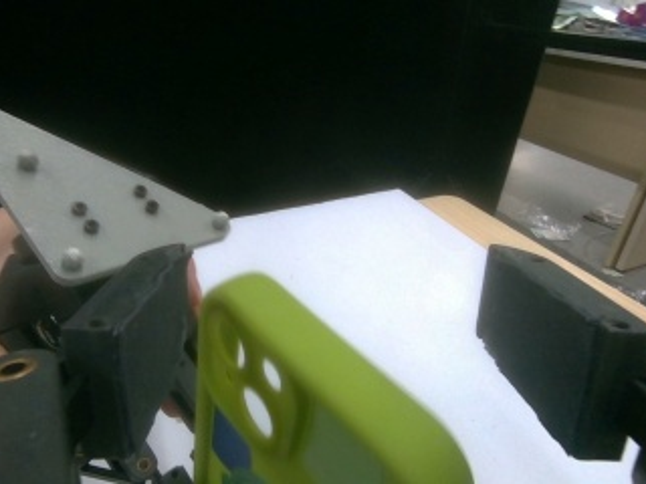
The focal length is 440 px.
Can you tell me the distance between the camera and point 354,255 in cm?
47.7

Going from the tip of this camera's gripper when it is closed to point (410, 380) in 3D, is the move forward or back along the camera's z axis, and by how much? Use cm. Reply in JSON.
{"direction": "forward", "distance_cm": 21.9}

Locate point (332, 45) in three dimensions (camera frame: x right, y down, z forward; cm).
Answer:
(2.3, -52.1, 116.3)

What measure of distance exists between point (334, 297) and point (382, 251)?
0.101 m

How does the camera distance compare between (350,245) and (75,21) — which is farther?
(75,21)

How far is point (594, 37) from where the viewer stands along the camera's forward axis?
42.33 inches

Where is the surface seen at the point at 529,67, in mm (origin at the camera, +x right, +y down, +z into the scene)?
(575, -487, 1254)

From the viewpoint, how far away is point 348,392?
0.082m

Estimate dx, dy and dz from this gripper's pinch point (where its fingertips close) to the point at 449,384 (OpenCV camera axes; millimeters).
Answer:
(91, 99, 218)

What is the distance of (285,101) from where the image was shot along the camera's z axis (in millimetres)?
1139

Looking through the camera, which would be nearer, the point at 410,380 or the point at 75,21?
the point at 410,380

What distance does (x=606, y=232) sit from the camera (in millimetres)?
1898

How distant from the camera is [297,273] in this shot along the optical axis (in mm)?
443

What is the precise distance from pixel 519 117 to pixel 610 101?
505mm

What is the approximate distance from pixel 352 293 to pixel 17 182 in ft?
1.080

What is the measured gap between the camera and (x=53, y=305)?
14.7 centimetres

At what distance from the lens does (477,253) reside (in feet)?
1.606

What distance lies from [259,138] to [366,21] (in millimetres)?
443

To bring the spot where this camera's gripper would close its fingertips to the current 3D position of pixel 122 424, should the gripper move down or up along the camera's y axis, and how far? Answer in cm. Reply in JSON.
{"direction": "down", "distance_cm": 2.1}

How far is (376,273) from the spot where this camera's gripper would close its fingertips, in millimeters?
342

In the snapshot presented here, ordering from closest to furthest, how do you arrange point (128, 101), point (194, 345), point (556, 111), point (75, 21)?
point (194, 345), point (75, 21), point (128, 101), point (556, 111)

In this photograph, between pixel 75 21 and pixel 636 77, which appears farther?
pixel 636 77

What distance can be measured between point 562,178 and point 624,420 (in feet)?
8.700

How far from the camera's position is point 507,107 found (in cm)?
133.7

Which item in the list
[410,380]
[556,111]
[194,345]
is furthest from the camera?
[556,111]

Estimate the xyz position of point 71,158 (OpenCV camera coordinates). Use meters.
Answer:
(-0.078, -0.026, 0.131)

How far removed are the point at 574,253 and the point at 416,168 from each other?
28.32 inches
